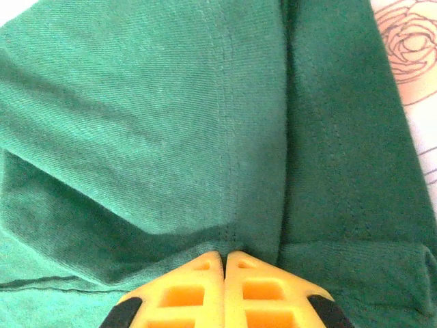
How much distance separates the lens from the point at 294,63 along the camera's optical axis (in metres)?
0.078

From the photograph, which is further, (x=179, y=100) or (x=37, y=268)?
(x=37, y=268)

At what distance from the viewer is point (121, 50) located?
10.2 cm

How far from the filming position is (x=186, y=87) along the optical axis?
0.092 metres

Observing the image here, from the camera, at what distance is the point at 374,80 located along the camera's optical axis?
71 millimetres

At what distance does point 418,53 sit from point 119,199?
11.1cm

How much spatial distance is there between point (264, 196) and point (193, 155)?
0.095 ft

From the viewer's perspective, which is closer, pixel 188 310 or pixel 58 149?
pixel 188 310

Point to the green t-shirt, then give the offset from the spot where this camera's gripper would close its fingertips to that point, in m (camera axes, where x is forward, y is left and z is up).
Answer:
(157,116), offset (0.006, 0.025, 0.053)

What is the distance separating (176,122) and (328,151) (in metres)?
0.052

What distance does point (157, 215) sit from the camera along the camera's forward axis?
4.15 inches

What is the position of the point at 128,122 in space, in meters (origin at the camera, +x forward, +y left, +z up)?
(0.105, 0.037, 0.016)

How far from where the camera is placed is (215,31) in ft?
0.275

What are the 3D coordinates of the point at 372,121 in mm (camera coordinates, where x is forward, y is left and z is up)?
(73, -42, 12)

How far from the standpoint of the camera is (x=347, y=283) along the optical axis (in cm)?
8.1

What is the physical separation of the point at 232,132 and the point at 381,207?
0.049 metres

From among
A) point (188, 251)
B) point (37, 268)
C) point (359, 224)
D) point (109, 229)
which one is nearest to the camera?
point (359, 224)

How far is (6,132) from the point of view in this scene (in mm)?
125
